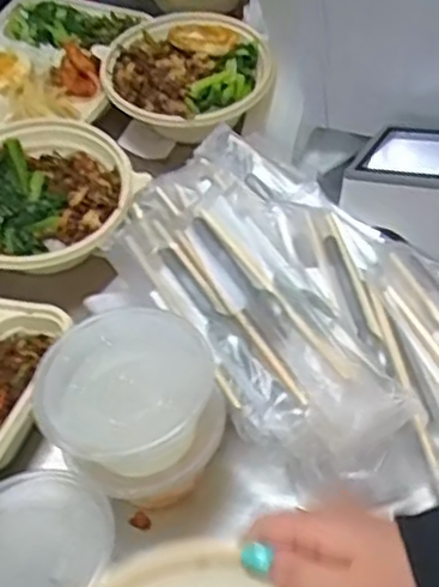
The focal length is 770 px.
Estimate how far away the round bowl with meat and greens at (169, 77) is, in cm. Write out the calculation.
Endpoints: (99, 77), (272, 77)
Actual size ≈ 18.3 cm
Size in the image = 272 − 99 = 173 px
Distance from the camera = focal length × actual size ÷ size in the image = 770 × 18.3 ÷ 173 = 81.5 cm
